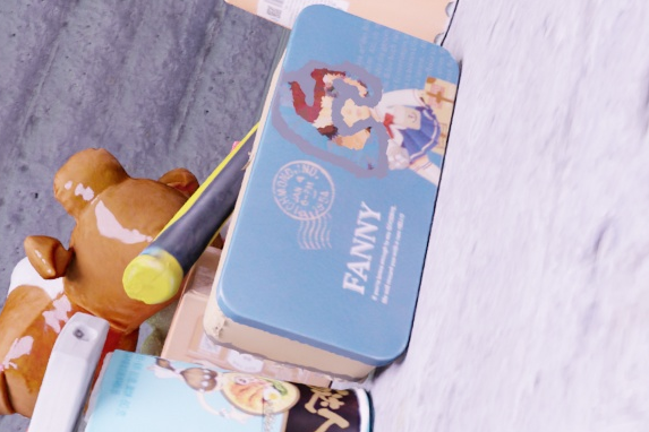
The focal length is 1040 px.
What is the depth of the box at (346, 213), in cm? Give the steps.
Opposite edges: (394, 29), (298, 367)
Actual span ≈ 16.4 cm
Span in pixels = √((394 - 298)² + (367 - 29)²) = 351 px
Depth = focal length × actual span / span in pixels = 1040 × 16.4 / 351 = 48.6 cm
